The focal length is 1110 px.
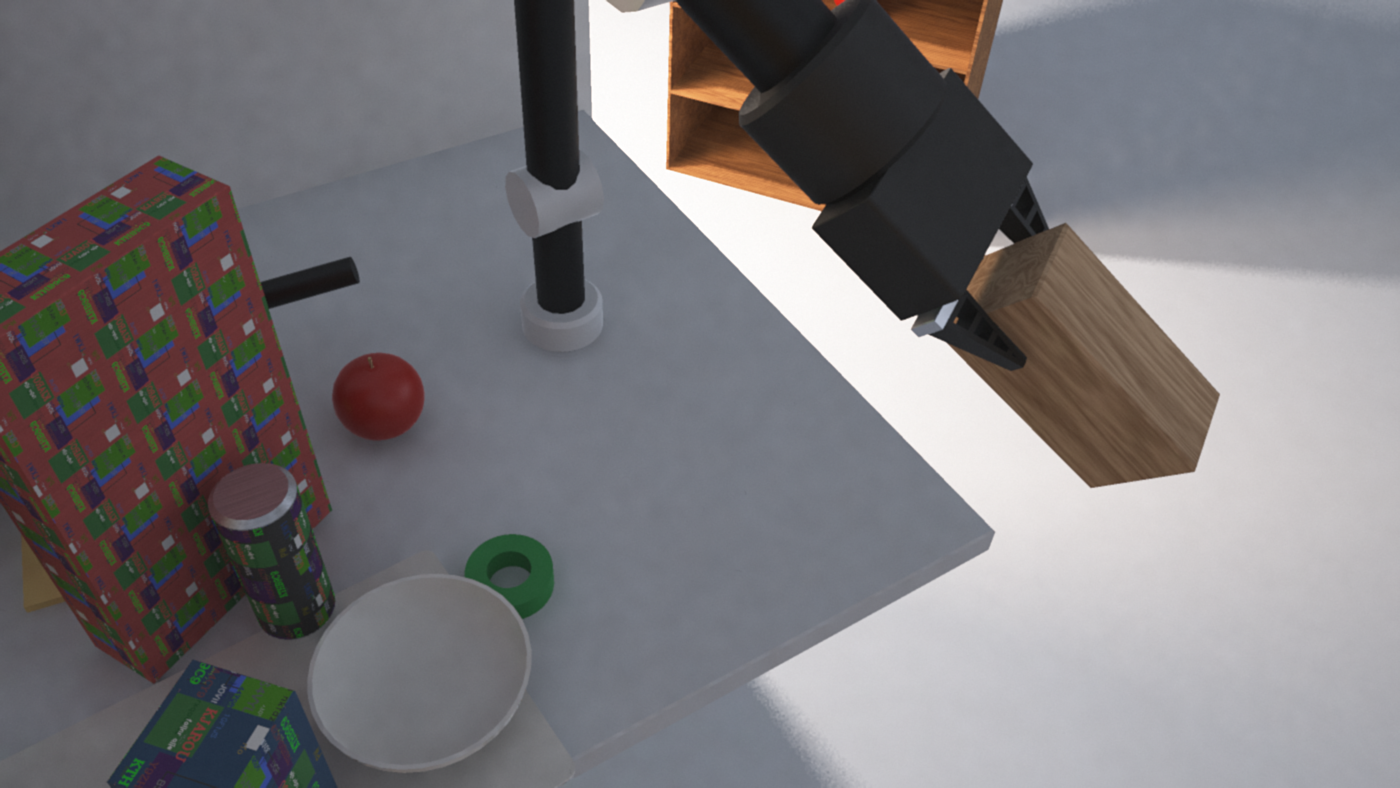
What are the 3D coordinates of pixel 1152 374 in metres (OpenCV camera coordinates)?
(0.198, -0.009, 0.487)

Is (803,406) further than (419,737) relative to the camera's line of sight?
Yes

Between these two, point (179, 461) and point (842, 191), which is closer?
point (842, 191)

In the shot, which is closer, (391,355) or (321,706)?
(321,706)

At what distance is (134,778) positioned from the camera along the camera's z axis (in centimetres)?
55.8

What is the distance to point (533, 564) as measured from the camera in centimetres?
80.4

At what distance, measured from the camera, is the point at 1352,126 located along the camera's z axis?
8.422 ft

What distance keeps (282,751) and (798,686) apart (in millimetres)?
1000

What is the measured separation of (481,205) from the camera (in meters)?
1.128

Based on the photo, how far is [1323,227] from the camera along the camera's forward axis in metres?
2.289

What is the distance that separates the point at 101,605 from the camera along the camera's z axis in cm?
68.1

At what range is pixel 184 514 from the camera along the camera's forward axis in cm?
70.6

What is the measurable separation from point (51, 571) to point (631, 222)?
0.612 meters

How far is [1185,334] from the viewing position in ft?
6.696

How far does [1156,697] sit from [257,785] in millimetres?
1288

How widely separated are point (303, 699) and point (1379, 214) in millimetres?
2389

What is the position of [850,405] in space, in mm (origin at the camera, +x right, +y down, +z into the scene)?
(129, 10, 955)
